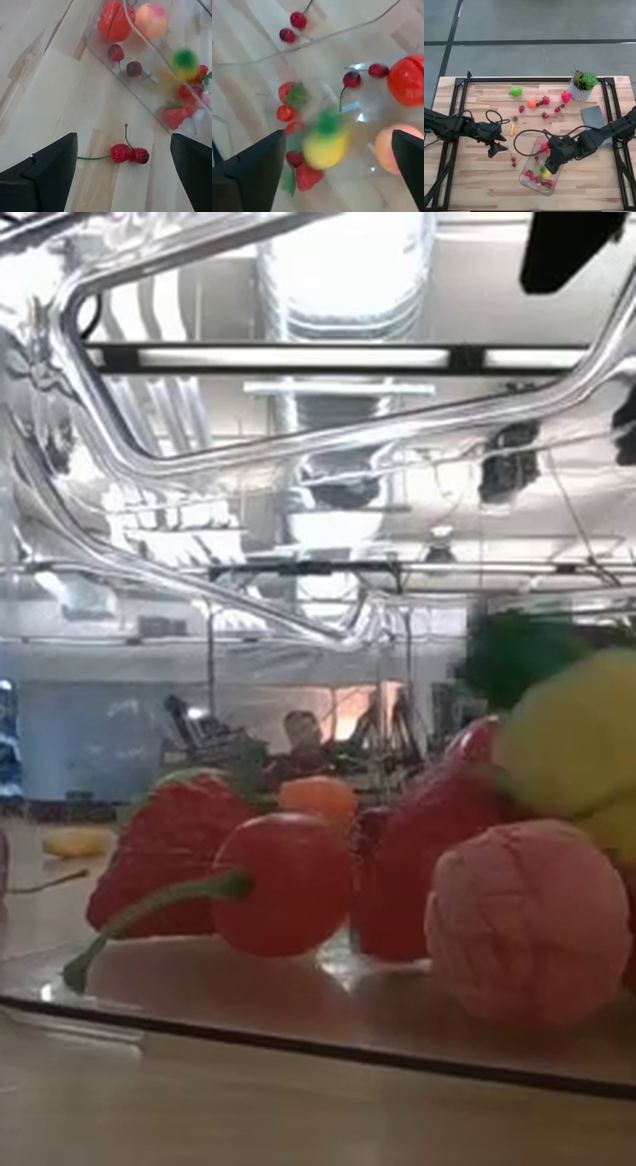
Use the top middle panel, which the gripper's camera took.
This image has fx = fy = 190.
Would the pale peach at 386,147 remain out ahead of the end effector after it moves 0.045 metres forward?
Yes.
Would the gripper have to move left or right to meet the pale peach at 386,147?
right
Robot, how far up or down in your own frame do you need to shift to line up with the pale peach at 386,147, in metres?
0.054 down
